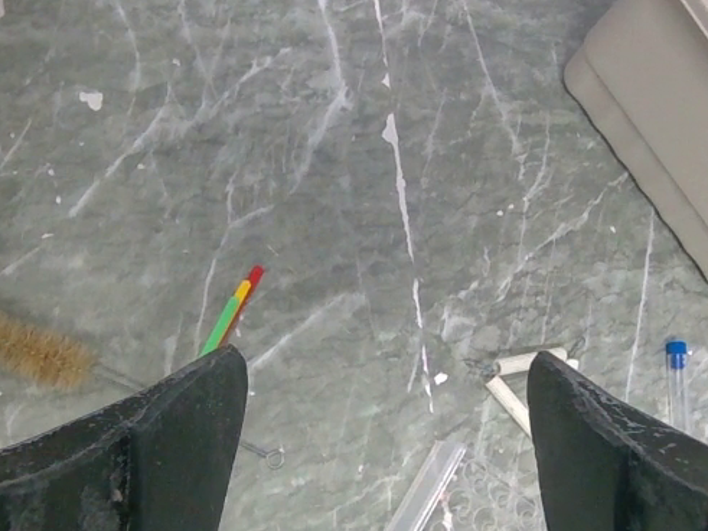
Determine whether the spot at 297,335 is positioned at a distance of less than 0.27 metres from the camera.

no

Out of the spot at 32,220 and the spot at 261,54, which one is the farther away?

spot at 261,54

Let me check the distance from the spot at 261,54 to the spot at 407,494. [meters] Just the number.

0.285

